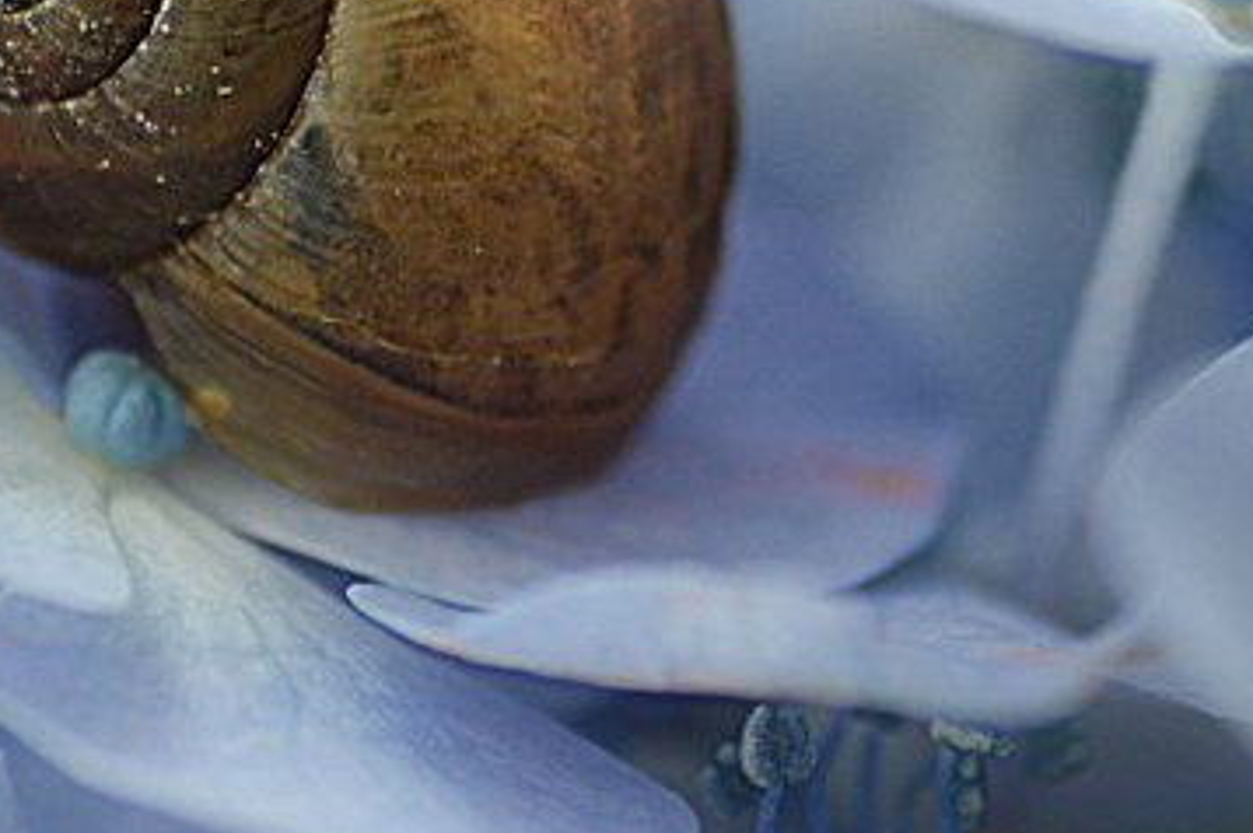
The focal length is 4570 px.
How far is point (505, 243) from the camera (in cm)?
7.9
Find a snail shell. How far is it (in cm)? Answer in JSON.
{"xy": [323, 54], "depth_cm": 7.9}
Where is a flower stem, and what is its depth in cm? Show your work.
Position in the image: (1111, 313)
Edges: (1023, 593), (1188, 64)
Apparent size = sqrt((1188 - 1023)**2 + (593 - 64)**2) = 554 px
Real size ~ 1.0 cm
Distance from the camera = focal length * real size / apparent size = 4570 * 1.0 / 554 = 8.2 cm
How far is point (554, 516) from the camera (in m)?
0.083
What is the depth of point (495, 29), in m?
0.079
